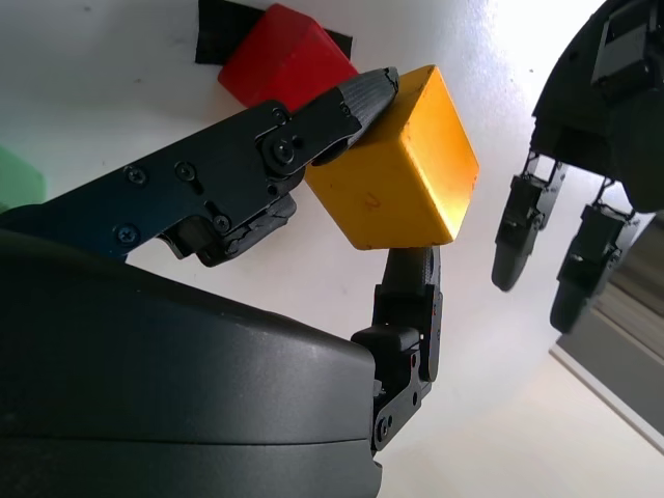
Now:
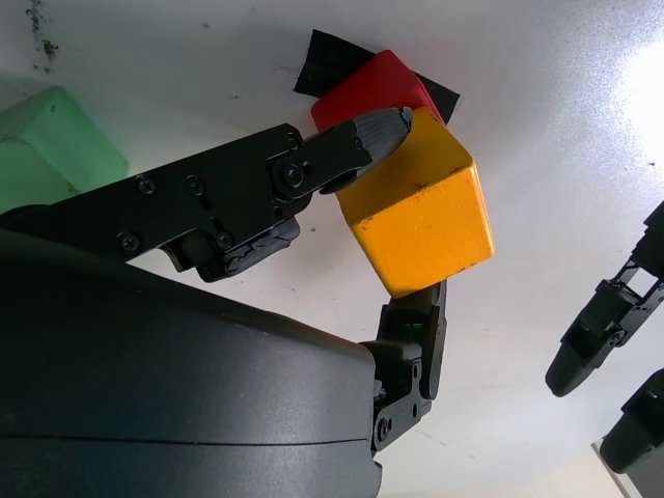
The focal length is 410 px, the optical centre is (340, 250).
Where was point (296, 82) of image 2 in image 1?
[195, 53]
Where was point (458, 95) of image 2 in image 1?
[350, 38]
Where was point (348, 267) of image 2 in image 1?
[294, 232]
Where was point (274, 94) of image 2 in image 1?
[177, 71]
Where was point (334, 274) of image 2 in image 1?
[283, 243]
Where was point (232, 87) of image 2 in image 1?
[133, 71]
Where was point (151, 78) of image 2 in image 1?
[43, 77]
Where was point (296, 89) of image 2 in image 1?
[197, 61]
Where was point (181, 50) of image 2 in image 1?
[67, 40]
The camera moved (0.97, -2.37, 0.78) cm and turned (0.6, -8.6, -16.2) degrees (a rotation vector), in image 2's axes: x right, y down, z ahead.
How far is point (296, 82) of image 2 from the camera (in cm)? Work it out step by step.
Match in image 1: (195, 53)
Lens distortion: small
With the camera's turn undone = (195, 53) rotated by (-0.6, 8.6, 16.2) degrees = (318, 41)
Shift in y = 41 - 82 = -41 px
Pixels from centre = 41 - 250 = -209 px
Depth = (focal length · move down - pixels from centre · move ahead) / shift = (410 · (-2.37) - (-209) · 0.78) / (-41) = (-971.7 - (-163.02)) / (-41) = -808.68 / (-41) = 19.7 cm
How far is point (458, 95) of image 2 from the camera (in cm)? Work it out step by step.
Match in image 1: (350, 38)
Lens distortion: small
With the camera's turn undone = (350, 38) rotated by (-0.6, 8.6, 16.2) degrees = (471, 58)
Shift in y = 58 - 95 = -37 px
Pixels from centre = 58 - 250 = -192 px
Depth = (focal length · move down - pixels from centre · move ahead) / shift = (410 · (-2.37) - (-192) · 0.78) / (-37) = (-971.7 - (-149.76)) / (-37) = -821.94 / (-37) = 22.2 cm
